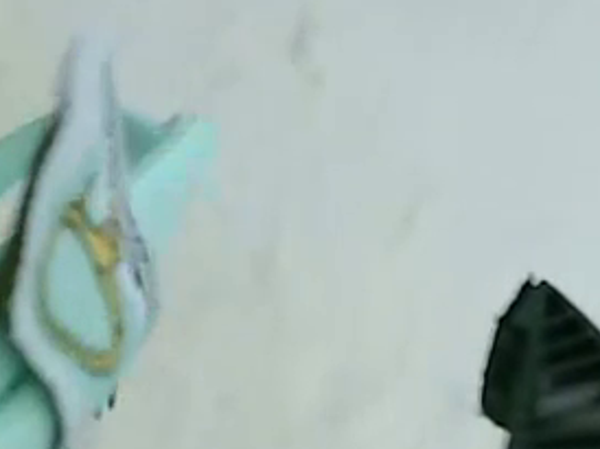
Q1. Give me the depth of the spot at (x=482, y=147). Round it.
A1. about 0.36 metres

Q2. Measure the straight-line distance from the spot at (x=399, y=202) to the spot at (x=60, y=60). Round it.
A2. about 0.12 metres

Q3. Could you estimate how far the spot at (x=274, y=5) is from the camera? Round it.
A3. about 0.34 metres

